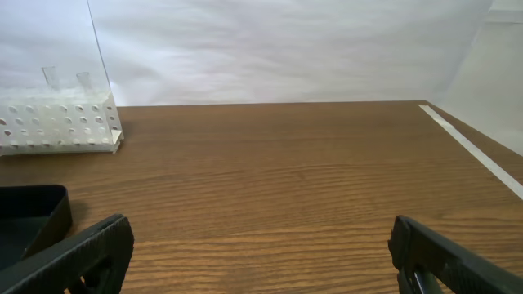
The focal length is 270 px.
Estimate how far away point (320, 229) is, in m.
0.320
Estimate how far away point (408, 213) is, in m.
0.348
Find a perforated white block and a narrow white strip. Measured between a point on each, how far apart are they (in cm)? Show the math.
Perforated white block: at (64, 122), depth ≈ 40.2 cm
Narrow white strip: at (505, 178), depth ≈ 42.4 cm
Offset in the image plane ≈ 69.7 cm
Depth offset = 42.4 − 40.2 = 2.2 cm
Distance = √(offset in the image plane² + depth offset²) = √(69.7² + 2.2²) = 69.7 cm
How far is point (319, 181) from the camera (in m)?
0.398
